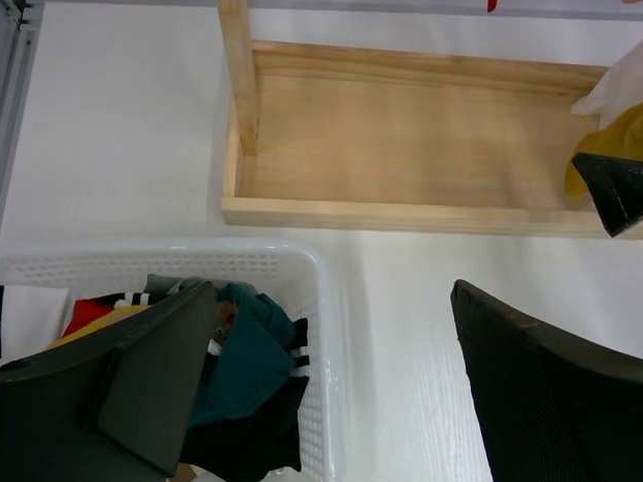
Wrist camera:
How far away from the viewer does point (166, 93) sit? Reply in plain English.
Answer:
The camera depth at point (166, 93) is 21.3 inches.
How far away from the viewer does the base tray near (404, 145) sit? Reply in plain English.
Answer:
The camera depth at the base tray near (404, 145) is 21.3 inches.
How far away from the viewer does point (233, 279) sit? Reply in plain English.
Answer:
The camera depth at point (233, 279) is 16.9 inches.
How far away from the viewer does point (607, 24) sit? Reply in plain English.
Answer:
The camera depth at point (607, 24) is 25.5 inches.
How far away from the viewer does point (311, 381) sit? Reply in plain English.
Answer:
The camera depth at point (311, 381) is 14.7 inches.
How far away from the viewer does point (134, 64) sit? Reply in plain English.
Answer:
The camera depth at point (134, 64) is 21.7 inches.
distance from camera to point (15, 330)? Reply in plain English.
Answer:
Point (15, 330) has a depth from the camera of 15.5 inches.
